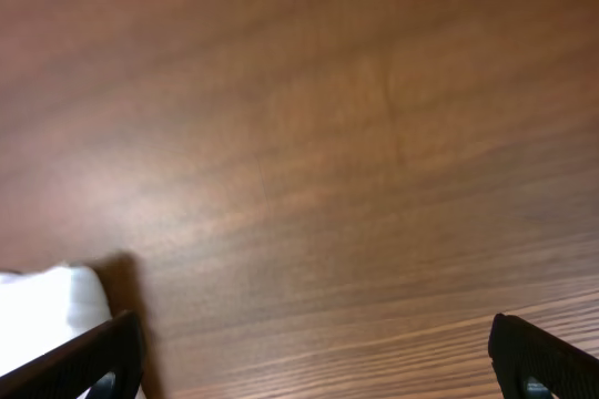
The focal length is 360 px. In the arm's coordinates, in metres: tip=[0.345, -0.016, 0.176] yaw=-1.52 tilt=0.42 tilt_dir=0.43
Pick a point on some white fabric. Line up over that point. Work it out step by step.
White fabric: at (38, 308)
Spot straight below the gripper: (366, 233)
Gap right in the image ≈ -0.257 m
Gap up in the image ≈ -0.063 m
Image right, in the arm's axes = (cos(yaw), sin(yaw)) = (cos(-1.52), sin(-1.52)) = (0.051, -0.999)
Image up, in the arm's axes = (-sin(yaw), cos(yaw)) = (0.999, 0.051)
Move = gap right × image right + gap up × image up = -0.257 × (0.051, -0.999) + (-0.063) × (0.999, 0.051) = (-0.076, 0.254) m
Goal = tip + move = (0.345, -0.016) + (-0.076, 0.254) = (0.269, 0.238) m
Distance to move = √((-0.076)² + 0.254²) = 0.265 m
Lined up already (within 0.02 m)? 0.265 ≥ 0.02, so no
